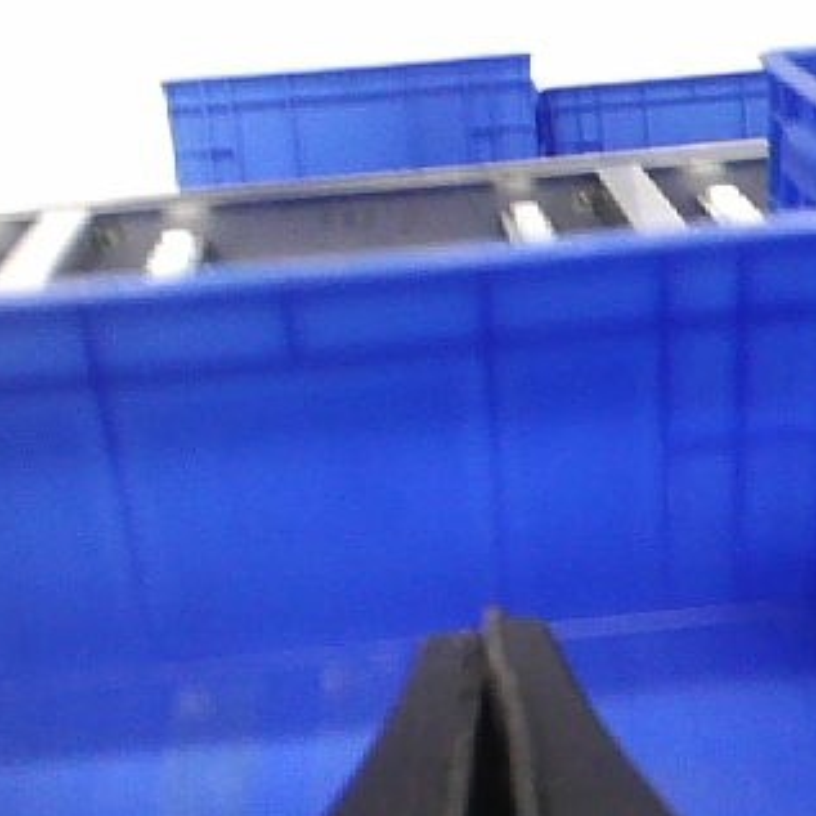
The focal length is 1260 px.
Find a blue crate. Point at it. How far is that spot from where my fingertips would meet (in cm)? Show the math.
Where the fingertips would meet: pixel (486, 722), depth ≈ 11.7 cm
Blue crate: pixel (294, 124), depth ≈ 128.3 cm
Forward = object depth − fingertip depth = 128.3 − 11.7 = 116.6 cm
Right of the fingertips ≈ -18.8 cm
Down from the fingertips ≈ -29.1 cm
Distance = √(forward² + right² + down²) = √(116.6² + (-18.8)² + (-29.1)²) = 121.6 cm
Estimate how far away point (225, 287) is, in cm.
42.3
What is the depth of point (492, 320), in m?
0.43
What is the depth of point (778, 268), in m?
0.44
